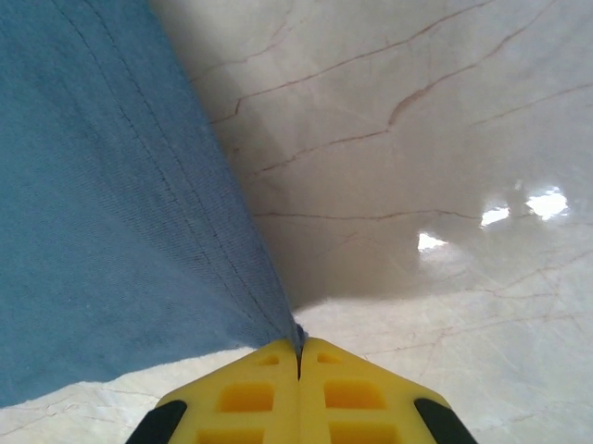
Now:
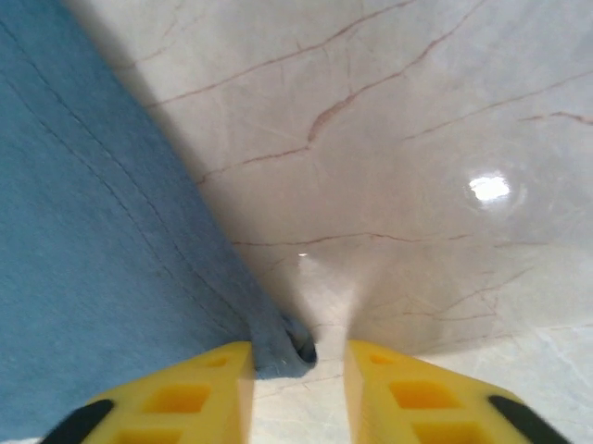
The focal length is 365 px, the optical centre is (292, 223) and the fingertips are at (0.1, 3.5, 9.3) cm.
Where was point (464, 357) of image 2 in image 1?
[523, 337]
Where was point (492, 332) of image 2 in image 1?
[552, 312]
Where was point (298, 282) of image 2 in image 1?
[369, 255]
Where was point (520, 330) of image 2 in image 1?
[582, 312]
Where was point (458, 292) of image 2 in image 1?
[519, 270]
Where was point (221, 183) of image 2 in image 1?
[308, 162]
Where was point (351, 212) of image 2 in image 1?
[422, 190]
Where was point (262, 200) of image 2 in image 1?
[343, 177]
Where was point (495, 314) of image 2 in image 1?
[556, 294]
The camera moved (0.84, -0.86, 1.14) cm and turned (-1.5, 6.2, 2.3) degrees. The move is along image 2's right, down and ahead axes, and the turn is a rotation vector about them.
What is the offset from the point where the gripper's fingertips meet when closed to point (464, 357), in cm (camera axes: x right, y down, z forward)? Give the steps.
In image 1: (523, 337)
Lens distortion: small
With the camera's turn undone = (523, 337) rotated by (1.5, -6.2, -2.3) degrees = (473, 312)
Disparity in y = 312 - 357 = -45 px
Pixels from centre = 312 - 223 = 89 px
Depth = (focal length * move down - pixels from centre * move ahead) / disparity = (365 * (-0.86) - 89 * 1.14) / (-45) = (-313.9 - 101.46) / (-45) = -415.36 / (-45) = 9.2 cm
Right of the camera = (x - centre x) * depth / focal length = (464 - 292) * 9.2 / 365 = 4.3 cm
Down from the camera = (y - centre y) * depth / focal length = (357 - 223) * 9.2 / 365 = 3.4 cm
Offset = (right, down, depth) - fingertips = (4.3, 3.4, 9.2) - (0.1, 3.5, 9.3) = (4.2, -0.1, -0.1) cm
Between the fingers? maybe
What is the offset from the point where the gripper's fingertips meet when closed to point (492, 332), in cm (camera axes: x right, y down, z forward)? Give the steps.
In image 1: (552, 312)
Lens distortion: small
With the camera's turn undone = (552, 312) rotated by (1.5, -6.2, -2.3) degrees = (498, 287)
Disparity in y = 287 - 332 = -45 px
Pixels from centre = 287 - 223 = 64 px
Depth = (focal length * move down - pixels from centre * move ahead) / disparity = (365 * (-0.86) - 64 * 1.14) / (-45) = (-313.9 - 72.96) / (-45) = -386.86 / (-45) = 8.6 cm
Right of the camera = (x - centre x) * depth / focal length = (492 - 292) * 8.6 / 365 = 4.7 cm
Down from the camera = (y - centre y) * depth / focal length = (332 - 223) * 8.6 / 365 = 2.6 cm
Offset = (right, down, depth) - fingertips = (4.7, 2.6, 8.6) - (0.1, 3.5, 9.3) = (4.6, -0.9, -0.7) cm
Between the fingers? maybe
